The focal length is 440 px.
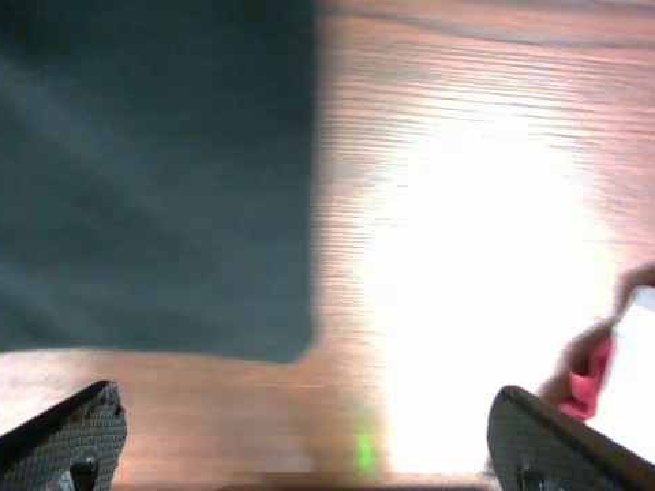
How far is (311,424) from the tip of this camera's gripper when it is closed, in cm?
18.4

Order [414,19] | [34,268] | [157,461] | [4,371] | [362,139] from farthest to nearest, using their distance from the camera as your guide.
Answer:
[157,461] > [4,371] > [34,268] > [362,139] > [414,19]

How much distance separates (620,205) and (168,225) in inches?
7.01

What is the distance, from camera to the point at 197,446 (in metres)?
0.271

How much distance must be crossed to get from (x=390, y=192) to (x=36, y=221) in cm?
13.6

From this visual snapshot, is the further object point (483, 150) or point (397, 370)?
point (397, 370)

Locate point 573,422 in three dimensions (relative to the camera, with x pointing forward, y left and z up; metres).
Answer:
(0.076, -0.041, -0.030)

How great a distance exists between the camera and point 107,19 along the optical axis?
0.125 meters

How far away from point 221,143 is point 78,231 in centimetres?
7.0

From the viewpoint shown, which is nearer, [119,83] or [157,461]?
[119,83]

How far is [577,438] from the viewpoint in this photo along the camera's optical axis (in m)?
0.070

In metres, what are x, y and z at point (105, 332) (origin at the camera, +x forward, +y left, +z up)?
(0.204, 0.105, -0.041)

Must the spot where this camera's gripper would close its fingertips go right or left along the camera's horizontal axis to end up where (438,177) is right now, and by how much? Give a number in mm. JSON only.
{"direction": "right", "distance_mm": 46}

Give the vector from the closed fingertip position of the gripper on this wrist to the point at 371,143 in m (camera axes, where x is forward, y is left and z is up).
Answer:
(0.060, -0.020, 0.070)

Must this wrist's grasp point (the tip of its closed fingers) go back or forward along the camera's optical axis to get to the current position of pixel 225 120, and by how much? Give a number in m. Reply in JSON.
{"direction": "forward", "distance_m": 0.051}

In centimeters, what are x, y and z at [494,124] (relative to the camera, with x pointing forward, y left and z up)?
(15.4, -5.7, 4.1)

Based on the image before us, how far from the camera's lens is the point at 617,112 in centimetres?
15.5

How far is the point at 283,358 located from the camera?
0.223 meters

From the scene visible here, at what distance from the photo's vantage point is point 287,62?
0.446 ft

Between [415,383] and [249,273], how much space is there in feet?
0.388

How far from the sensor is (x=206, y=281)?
189 mm

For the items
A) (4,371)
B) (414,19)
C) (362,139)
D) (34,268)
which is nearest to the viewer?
(414,19)

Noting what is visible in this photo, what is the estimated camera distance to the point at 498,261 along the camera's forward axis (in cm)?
19.3

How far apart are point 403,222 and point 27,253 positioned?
0.498 feet

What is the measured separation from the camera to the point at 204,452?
276 mm

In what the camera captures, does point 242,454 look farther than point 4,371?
Yes
